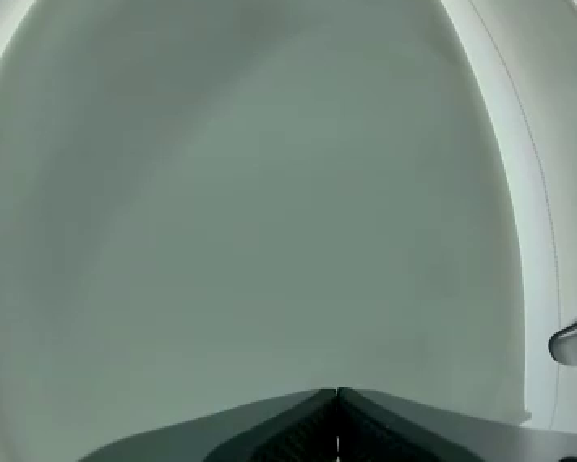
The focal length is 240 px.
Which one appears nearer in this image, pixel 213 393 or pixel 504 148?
pixel 213 393

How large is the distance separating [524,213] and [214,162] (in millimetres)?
417

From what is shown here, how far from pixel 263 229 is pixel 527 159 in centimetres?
38.7

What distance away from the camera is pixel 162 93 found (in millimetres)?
248

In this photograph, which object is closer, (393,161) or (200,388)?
(200,388)

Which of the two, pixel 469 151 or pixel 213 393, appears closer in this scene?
pixel 213 393

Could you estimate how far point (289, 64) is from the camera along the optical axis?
271 millimetres

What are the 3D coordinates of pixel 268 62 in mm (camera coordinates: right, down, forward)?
(-30, -196, 268)

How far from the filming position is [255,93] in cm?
25.9

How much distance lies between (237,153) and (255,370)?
0.689 feet

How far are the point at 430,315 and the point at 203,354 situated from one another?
0.246m

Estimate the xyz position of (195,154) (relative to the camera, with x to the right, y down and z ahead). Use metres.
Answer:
(-0.092, -0.075, 0.240)

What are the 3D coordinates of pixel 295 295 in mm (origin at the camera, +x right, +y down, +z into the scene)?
(6, 61, 227)

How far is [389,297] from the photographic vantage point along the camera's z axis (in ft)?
0.776

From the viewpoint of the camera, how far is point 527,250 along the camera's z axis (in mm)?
257

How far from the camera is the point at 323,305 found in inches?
8.97

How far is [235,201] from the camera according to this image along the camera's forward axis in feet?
0.775

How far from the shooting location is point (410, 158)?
0.879ft

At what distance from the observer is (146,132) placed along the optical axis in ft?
0.785

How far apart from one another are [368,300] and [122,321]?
242 millimetres

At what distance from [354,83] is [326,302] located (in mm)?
260
